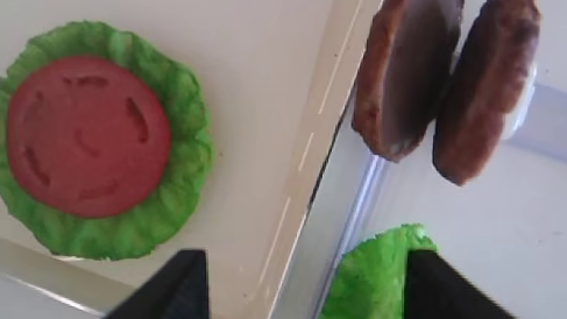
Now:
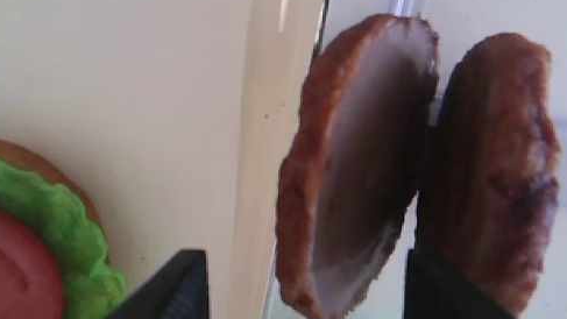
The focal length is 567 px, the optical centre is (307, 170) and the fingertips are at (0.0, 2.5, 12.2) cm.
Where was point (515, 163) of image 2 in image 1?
[516, 12]
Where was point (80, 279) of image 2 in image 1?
[182, 147]
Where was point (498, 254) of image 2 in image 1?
[502, 64]
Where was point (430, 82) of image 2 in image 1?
[455, 31]
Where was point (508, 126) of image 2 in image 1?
[511, 2]
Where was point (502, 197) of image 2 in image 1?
[507, 30]
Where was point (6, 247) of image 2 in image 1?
[140, 104]
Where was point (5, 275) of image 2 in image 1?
[132, 127]
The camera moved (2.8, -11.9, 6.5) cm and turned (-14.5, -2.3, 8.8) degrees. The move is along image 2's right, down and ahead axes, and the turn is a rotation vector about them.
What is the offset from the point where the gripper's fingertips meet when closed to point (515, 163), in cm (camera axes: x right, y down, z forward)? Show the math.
Same point in image 1: (516, 12)
Lens distortion: small
Without the rotation = (516, 12) rotated by (14.5, 2.3, -8.8) degrees = (527, -200)
Disparity in y = -200 - 163 = -363 px
Pixels from centre = -200 - 170 = -370 px
Depth = (focal length * move down - pixels from centre * move ahead) / disparity = (567 * (-11.9) - (-370) * 6.5) / (-363) = (-6747.3 - (-2405)) / (-363) = -4342.3 / (-363) = 12.0 cm
Right of the camera = (x - centre x) * depth / focal length = (515 - 307) * 12.0 / 567 = 4.4 cm
Down from the camera = (y - centre y) * depth / focal length = (163 - 170) * 12.0 / 567 = -0.1 cm
Offset = (right, down, depth) - fingertips = (4.4, -0.1, 12.0) - (0.0, 2.5, 12.2) = (4.4, -2.6, -0.2) cm
Between the fingers? no
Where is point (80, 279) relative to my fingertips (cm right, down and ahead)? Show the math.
Same point in image 1: (182, 147)
Lens distortion: small
Without the rotation = (182, 147) rotated by (14.5, 2.3, -8.8) degrees = (188, 19)
Disparity in y = 19 - 279 = -260 px
Pixels from centre = 19 - 170 = -151 px
Depth = (focal length * move down - pixels from centre * move ahead) / disparity = (567 * (-11.9) - (-151) * 6.5) / (-260) = (-6747.3 - (-981.5)) / (-260) = -5765.8 / (-260) = 22.2 cm
Right of the camera = (x - centre x) * depth / focal length = (80 - 307) * 22.2 / 567 = -8.9 cm
Down from the camera = (y - centre y) * depth / focal length = (279 - 170) * 22.2 / 567 = 4.3 cm
Offset = (right, down, depth) - fingertips = (-8.9, 4.3, 22.2) - (0.0, 2.5, 12.2) = (-8.9, 1.8, 10.0) cm
Between the fingers? no
